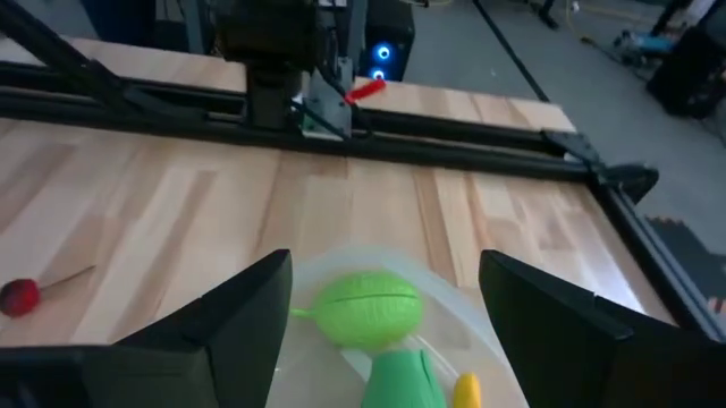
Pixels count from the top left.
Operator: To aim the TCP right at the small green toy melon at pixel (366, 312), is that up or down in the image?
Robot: down
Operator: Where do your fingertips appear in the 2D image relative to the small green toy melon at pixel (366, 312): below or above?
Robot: above
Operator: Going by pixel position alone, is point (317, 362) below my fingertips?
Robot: yes
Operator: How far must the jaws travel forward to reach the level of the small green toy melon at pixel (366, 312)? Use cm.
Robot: 8.1 cm
